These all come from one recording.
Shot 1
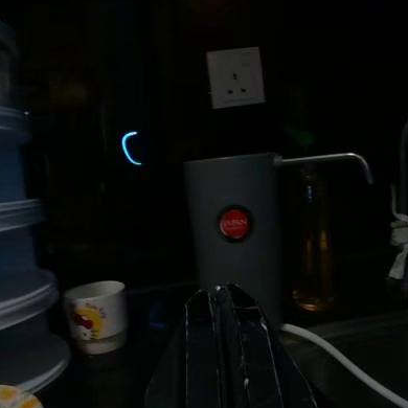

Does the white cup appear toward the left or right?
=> left
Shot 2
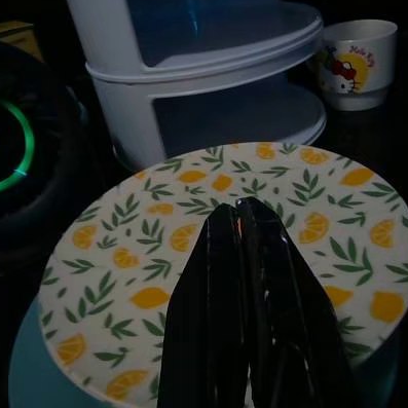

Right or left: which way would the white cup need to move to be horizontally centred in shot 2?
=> left
